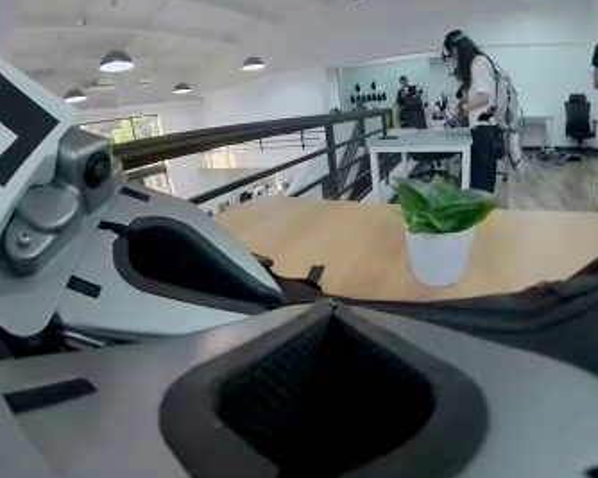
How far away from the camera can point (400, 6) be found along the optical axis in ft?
13.044

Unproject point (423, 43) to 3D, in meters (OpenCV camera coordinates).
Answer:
(2.496, -3.883, 4.171)

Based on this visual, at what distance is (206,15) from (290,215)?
19.383 ft

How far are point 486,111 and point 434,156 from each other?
4.729 ft

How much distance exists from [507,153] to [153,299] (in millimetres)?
2285

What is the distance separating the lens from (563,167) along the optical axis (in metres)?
2.769

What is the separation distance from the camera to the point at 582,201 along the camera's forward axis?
1.875 metres

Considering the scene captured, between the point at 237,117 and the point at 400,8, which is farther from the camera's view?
the point at 237,117

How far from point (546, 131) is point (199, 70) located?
26.576 feet

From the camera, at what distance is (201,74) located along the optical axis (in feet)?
19.924

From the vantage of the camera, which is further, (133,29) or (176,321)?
(133,29)

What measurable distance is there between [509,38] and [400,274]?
5.766m

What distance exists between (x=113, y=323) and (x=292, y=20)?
23.604 feet

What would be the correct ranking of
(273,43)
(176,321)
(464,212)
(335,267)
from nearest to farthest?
1. (176,321)
2. (464,212)
3. (335,267)
4. (273,43)

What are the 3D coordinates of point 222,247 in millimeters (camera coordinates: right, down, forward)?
(-43, 6, 154)

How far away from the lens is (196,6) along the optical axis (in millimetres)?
3810

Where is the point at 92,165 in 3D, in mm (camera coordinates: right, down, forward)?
(-94, -28, 105)

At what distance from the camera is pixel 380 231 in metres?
0.574

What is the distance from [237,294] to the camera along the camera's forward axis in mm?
152

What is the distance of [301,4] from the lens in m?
4.488

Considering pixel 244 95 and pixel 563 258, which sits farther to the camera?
pixel 244 95

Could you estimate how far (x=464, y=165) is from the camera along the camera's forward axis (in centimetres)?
161.2

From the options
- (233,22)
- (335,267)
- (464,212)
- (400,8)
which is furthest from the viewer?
(233,22)
